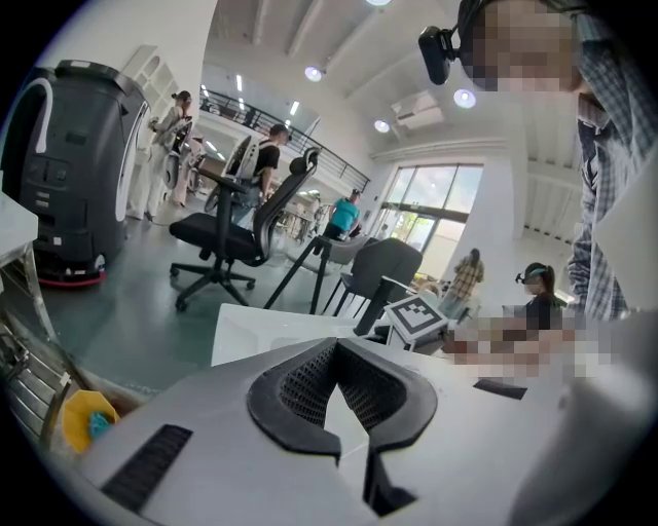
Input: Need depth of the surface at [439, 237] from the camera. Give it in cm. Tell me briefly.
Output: The surface at [439, 237] appears at a camera distance of 384.7 cm.
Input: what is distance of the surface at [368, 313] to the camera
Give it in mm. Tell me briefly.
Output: The range from the camera to the surface at [368, 313] is 410 mm.
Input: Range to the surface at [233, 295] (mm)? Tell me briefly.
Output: The surface at [233, 295] sits 863 mm from the camera.
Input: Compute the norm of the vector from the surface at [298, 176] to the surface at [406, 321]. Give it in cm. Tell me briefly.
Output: distance from the surface at [298, 176] to the surface at [406, 321] is roughly 91.0 cm
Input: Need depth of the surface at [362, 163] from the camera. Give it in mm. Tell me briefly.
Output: In camera coordinates, the surface at [362, 163] has a depth of 5725 mm.
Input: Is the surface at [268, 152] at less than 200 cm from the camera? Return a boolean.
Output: True
